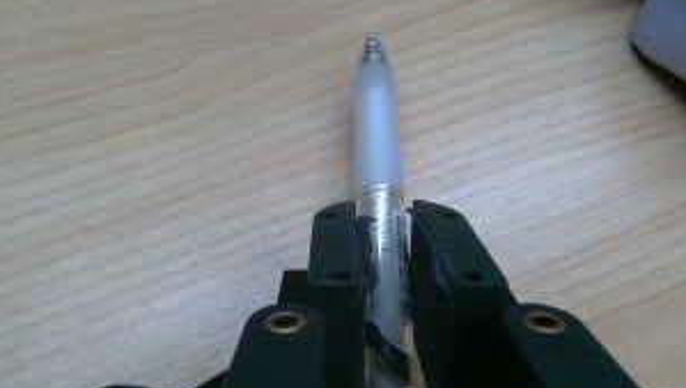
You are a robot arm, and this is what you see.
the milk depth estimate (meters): not in frame
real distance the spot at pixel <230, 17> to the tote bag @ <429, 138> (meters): not in the image
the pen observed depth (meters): 0.111
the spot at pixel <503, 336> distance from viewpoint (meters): 0.070
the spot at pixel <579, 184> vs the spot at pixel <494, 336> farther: spot at pixel <579, 184>
